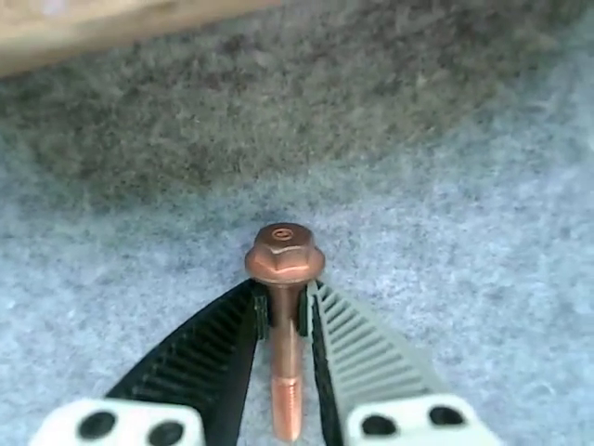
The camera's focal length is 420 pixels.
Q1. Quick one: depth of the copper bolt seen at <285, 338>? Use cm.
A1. 11 centimetres.

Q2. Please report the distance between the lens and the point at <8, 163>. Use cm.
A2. 10 centimetres.

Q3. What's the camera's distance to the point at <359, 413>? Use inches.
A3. 3 inches.

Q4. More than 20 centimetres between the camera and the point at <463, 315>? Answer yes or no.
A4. No.

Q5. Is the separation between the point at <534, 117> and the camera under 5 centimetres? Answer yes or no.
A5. No.

